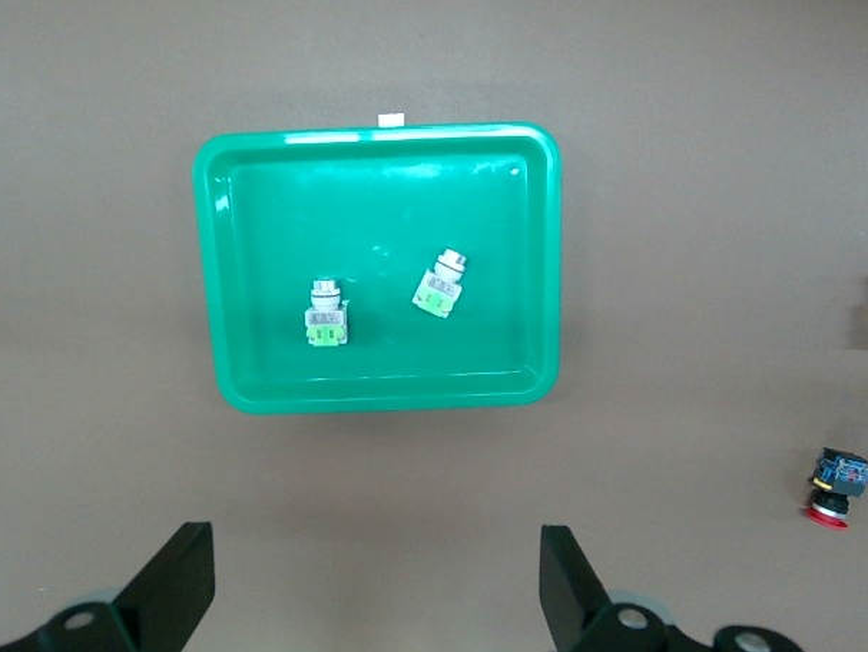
The end effector points straight at the green tray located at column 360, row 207 after shifting 4.2 centimetres to the left and 14.4 centimetres up.
The forward offset of the green tray from the gripper's fingertips along the approach axis is 38.0 centimetres.
